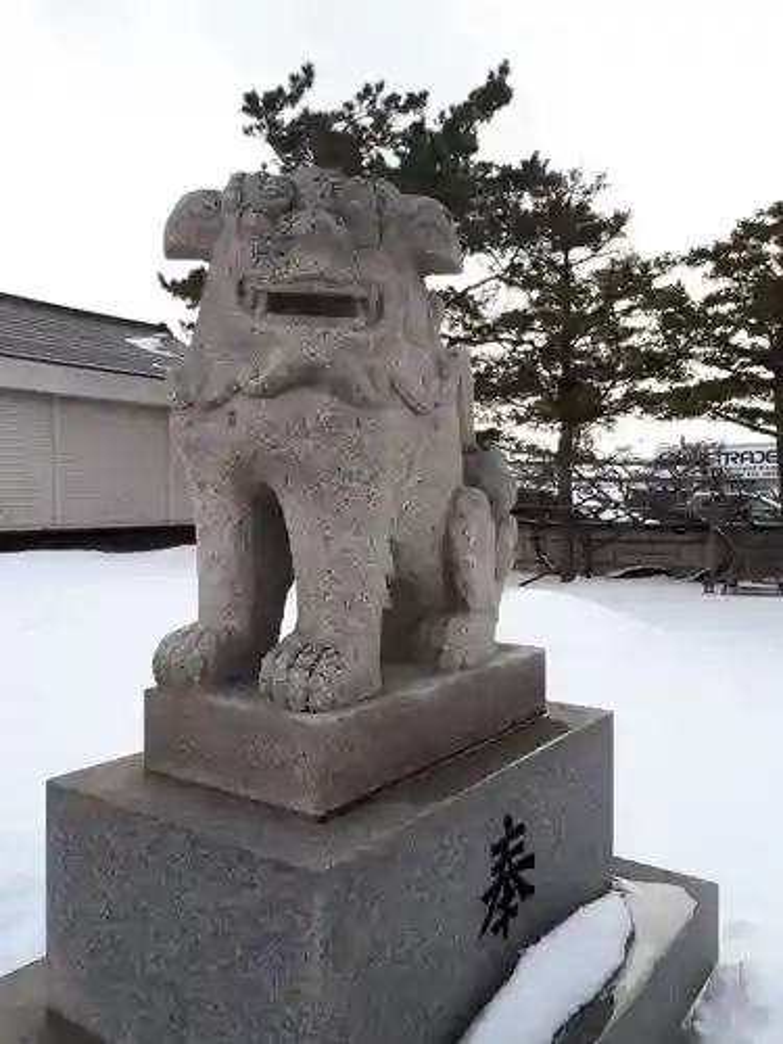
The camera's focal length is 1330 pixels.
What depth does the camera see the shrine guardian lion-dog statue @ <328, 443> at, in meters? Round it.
2.09 m, roughly.
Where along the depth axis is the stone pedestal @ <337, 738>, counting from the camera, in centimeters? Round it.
It's about 204 cm away.
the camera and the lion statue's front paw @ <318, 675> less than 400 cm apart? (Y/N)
Y
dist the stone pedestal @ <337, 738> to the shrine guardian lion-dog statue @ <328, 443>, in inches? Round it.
I get 18 in.
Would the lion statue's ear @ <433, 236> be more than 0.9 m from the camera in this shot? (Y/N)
Y
